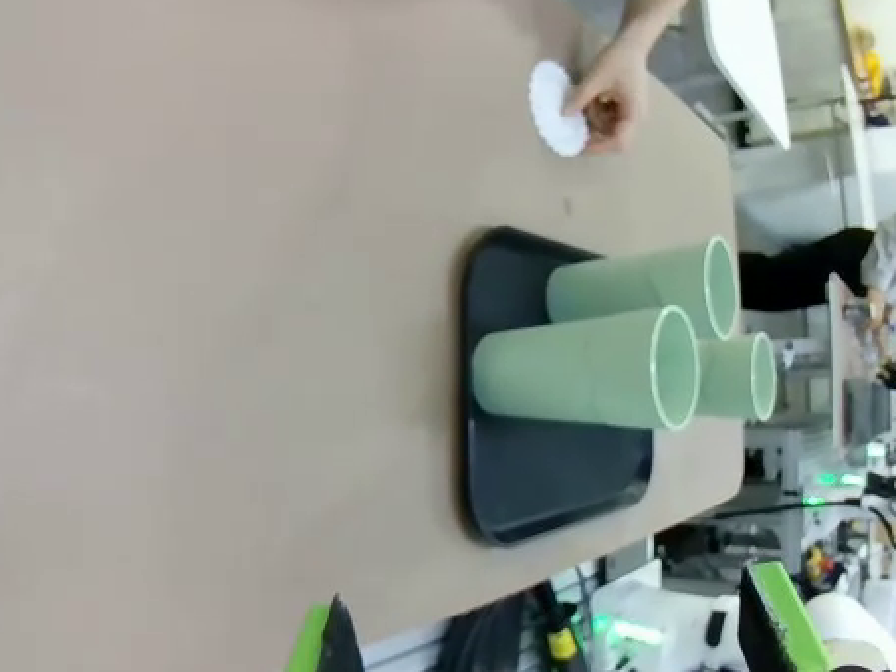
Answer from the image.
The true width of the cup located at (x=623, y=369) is 7.1 cm.
